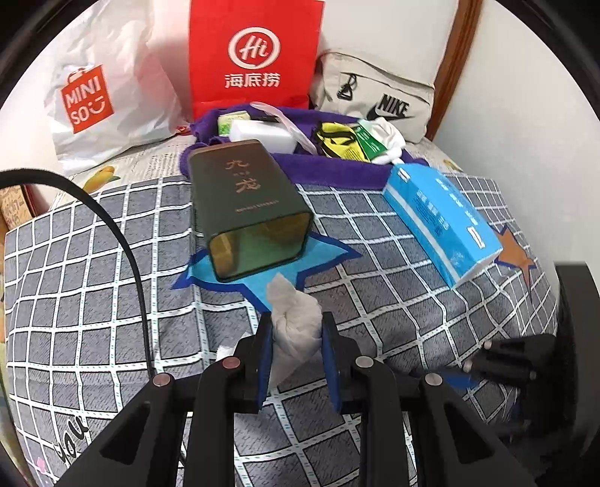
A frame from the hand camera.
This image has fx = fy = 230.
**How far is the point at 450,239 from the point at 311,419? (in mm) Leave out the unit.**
212

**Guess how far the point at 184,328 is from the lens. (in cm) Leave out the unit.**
15.3

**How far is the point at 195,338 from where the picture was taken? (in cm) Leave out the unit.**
15.0

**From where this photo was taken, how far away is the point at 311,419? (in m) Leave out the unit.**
0.132

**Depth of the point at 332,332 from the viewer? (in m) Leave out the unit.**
0.098

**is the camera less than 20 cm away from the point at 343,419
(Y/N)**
Y

